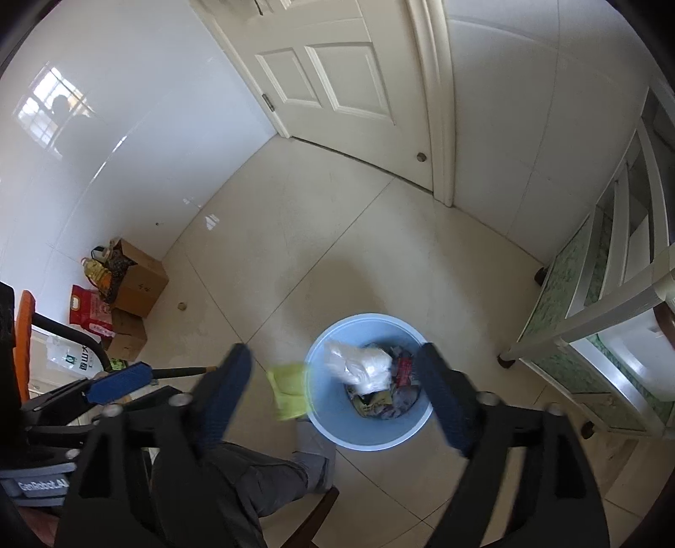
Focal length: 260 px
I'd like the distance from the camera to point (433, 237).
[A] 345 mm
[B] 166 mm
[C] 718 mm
C
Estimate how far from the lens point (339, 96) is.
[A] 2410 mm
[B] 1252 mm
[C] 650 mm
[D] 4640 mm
C
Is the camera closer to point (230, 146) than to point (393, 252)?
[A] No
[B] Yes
A
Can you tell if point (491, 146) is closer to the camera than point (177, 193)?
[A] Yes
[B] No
A
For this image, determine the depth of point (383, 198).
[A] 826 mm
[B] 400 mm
A
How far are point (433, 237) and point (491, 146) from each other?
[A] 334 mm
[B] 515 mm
A
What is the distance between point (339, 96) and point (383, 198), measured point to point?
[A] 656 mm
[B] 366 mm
B
